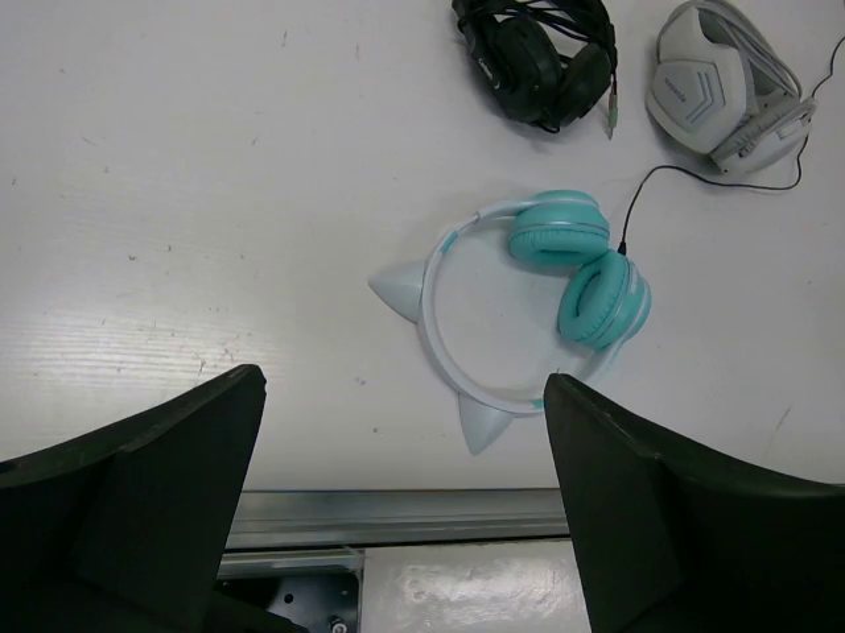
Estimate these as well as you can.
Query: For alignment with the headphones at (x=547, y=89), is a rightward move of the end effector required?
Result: Yes.
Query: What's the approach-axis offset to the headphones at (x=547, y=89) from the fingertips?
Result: 0.365 m.
